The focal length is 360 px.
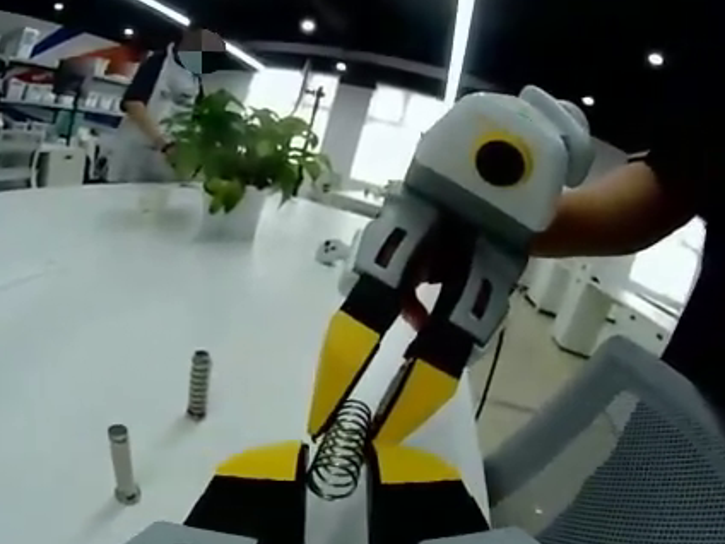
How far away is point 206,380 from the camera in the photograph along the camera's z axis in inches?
9.55

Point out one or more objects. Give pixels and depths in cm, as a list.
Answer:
- potted plant (241, 151): 72.0 cm
- spring (339, 447): 11.2 cm

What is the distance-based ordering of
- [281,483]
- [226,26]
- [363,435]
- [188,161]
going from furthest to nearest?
[226,26] > [188,161] > [363,435] > [281,483]

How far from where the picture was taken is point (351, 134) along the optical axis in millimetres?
4922

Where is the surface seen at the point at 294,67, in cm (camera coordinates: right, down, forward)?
(-98.1, -307.1, 474.4)

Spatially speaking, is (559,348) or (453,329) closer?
(453,329)

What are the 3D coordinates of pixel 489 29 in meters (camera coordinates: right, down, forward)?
(1.316, -2.442, 2.901)

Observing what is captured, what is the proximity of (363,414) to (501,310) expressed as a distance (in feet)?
0.267

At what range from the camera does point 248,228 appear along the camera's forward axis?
78.8 centimetres

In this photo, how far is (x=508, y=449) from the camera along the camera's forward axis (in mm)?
285

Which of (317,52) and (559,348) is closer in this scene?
(559,348)

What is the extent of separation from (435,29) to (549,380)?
12.362 feet

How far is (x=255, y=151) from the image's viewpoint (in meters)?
0.727

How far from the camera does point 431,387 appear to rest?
0.134 m

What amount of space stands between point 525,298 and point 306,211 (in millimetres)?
4573

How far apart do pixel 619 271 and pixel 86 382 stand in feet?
16.243

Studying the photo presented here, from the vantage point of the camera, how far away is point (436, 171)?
0.540ft

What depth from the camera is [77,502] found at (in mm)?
127
